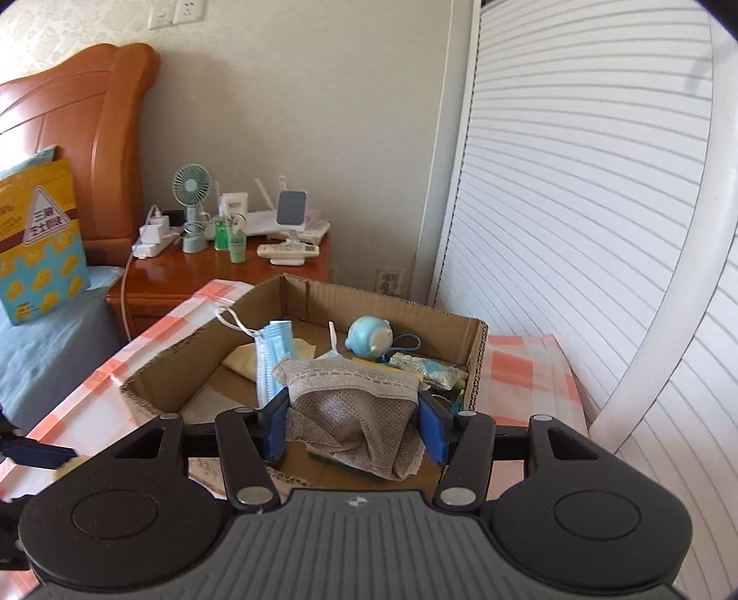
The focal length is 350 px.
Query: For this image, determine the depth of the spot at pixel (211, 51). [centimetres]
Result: Roughly 64.5 cm from the viewpoint.
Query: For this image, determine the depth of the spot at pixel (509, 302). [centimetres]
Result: Roughly 59.9 cm from the viewpoint.
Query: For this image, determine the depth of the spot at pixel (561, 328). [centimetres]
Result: Roughly 44.3 cm from the viewpoint.
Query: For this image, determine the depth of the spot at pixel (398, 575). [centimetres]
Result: Roughly 4.2 cm from the viewpoint.
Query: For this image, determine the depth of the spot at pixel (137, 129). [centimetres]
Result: Roughly 62.4 cm from the viewpoint.
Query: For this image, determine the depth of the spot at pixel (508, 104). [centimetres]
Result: Roughly 54.5 cm from the viewpoint.
